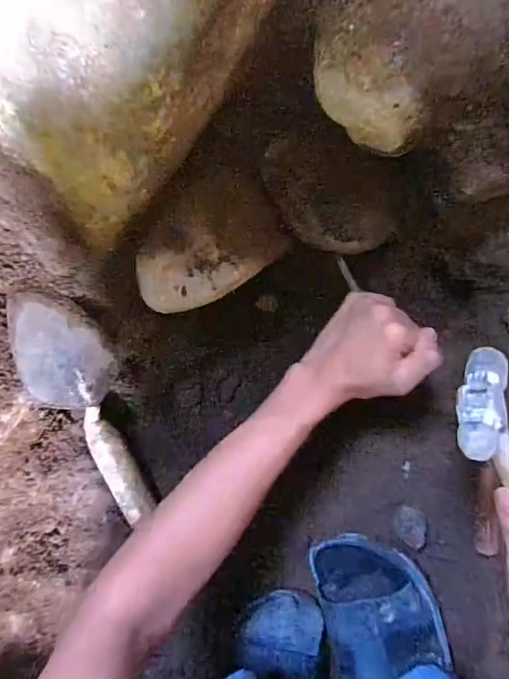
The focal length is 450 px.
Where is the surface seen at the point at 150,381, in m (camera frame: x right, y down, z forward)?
(-0.119, 0.043, 0.517)

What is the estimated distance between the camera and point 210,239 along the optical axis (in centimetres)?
42.3

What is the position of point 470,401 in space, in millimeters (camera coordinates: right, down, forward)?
(131, 35, 281)

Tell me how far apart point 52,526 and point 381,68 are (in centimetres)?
55.1

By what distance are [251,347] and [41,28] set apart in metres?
0.400

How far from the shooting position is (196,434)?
55.3 cm

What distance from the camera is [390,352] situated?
369 millimetres

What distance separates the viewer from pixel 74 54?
28.6 cm

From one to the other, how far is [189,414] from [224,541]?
0.209 metres

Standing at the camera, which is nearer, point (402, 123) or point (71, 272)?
point (402, 123)

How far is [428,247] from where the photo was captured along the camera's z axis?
48.5cm

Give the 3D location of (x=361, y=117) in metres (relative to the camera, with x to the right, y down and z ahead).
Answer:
(0.086, -0.183, 0.352)

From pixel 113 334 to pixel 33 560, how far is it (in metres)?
0.260

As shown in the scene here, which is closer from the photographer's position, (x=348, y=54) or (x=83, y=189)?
(x=348, y=54)

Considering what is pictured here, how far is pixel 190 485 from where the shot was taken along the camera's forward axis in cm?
36.8

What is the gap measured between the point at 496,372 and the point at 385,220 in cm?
23.3

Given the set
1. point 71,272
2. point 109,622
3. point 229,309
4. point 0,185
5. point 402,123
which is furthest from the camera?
point 229,309

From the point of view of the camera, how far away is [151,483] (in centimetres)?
51.1

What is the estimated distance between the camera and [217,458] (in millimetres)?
381

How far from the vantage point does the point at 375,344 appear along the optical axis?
378 mm

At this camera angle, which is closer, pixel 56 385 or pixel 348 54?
pixel 348 54

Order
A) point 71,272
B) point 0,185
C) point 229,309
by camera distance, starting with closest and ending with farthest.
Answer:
point 0,185
point 71,272
point 229,309

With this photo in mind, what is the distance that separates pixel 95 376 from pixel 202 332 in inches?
5.79
